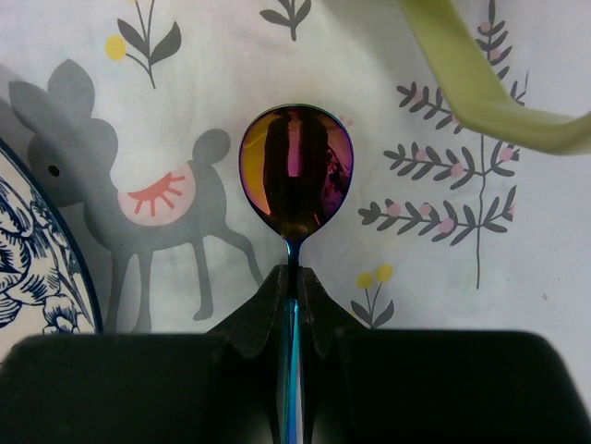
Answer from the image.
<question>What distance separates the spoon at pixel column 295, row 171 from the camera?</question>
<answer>0.123 metres</answer>
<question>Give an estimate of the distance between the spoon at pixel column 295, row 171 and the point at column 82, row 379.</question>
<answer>0.098 metres</answer>
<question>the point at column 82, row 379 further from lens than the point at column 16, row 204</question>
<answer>no</answer>
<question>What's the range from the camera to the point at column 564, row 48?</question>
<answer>0.144 metres</answer>
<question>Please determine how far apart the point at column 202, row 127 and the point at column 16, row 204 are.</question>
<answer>0.064 metres</answer>
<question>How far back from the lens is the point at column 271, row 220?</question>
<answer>0.127 metres</answer>
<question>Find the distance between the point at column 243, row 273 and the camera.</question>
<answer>0.146 metres</answer>
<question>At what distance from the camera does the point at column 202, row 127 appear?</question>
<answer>0.128 metres</answer>
